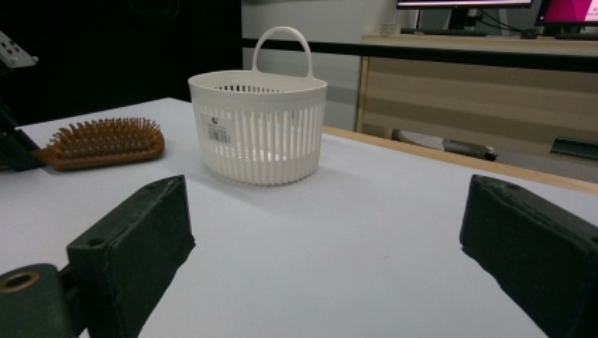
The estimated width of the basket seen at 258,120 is 141mm.
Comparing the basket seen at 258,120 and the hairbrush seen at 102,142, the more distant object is the hairbrush.
